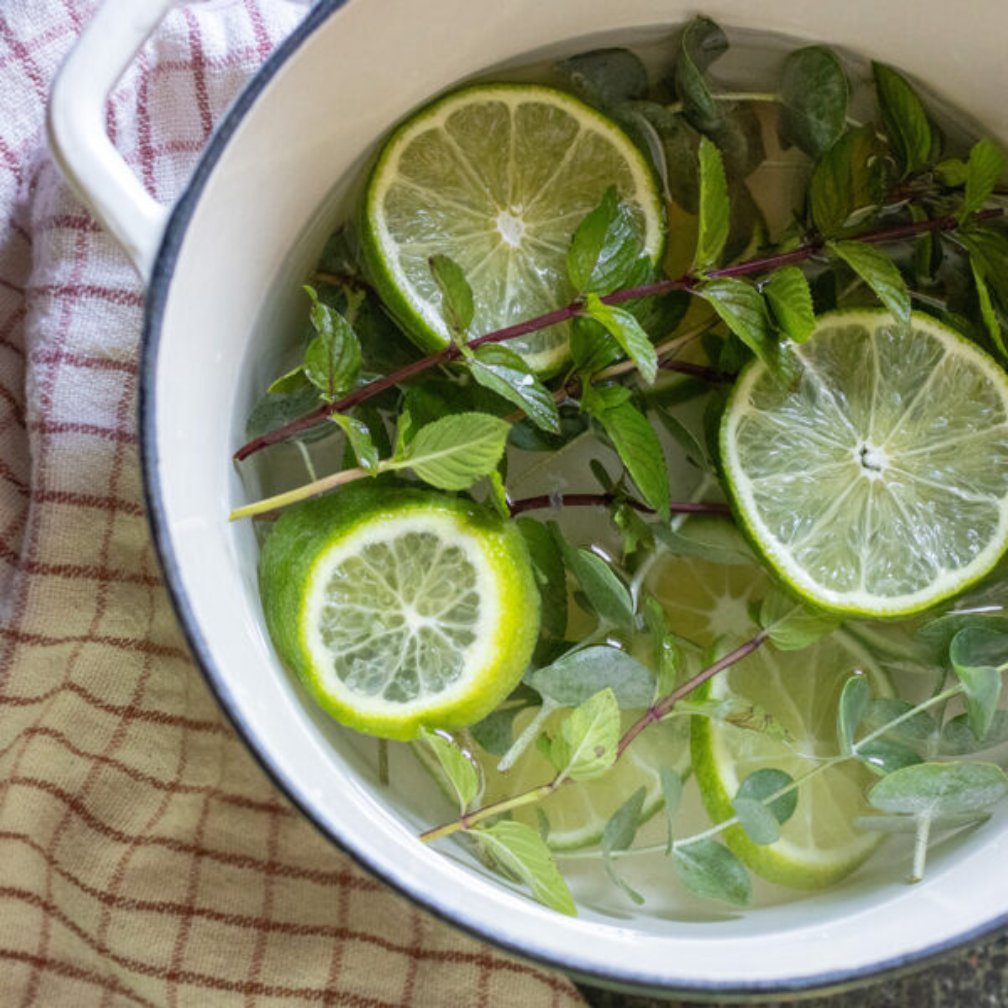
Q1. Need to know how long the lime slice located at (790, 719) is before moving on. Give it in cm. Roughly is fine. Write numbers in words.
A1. six centimetres

